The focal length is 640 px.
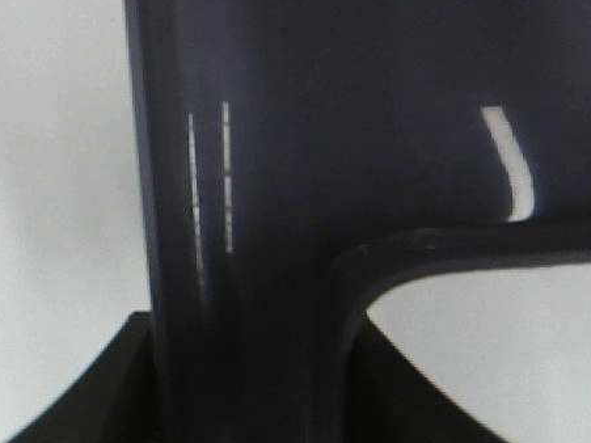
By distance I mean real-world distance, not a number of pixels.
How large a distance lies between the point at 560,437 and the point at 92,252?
14.3 cm

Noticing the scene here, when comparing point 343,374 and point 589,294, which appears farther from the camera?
point 589,294

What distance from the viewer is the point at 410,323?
185 mm

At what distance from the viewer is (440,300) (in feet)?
0.60

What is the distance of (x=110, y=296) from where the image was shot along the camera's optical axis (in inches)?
7.21

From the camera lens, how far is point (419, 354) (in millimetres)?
188

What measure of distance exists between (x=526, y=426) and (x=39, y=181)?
153 mm

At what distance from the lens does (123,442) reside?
8.5 cm

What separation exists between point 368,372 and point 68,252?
0.11m

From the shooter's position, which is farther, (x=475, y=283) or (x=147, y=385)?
(x=475, y=283)

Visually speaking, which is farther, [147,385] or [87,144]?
[87,144]

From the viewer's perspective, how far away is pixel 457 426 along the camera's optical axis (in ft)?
0.27

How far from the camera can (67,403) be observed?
3.34 inches

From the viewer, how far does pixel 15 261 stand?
18.0cm

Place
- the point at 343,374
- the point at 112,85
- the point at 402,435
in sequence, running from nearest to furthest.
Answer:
the point at 402,435, the point at 343,374, the point at 112,85

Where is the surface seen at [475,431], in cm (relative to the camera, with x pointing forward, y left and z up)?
(8.3, -2.2, -2.5)

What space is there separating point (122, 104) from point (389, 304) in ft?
0.30

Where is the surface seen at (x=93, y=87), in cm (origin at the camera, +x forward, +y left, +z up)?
(16.3, 5.2, 3.5)

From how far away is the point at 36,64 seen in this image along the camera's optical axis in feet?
0.53

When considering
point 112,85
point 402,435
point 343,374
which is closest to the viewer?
point 402,435

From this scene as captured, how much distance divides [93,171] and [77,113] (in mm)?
16

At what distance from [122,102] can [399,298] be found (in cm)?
9.1

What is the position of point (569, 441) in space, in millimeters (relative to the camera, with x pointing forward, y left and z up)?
(196, -77, -62)
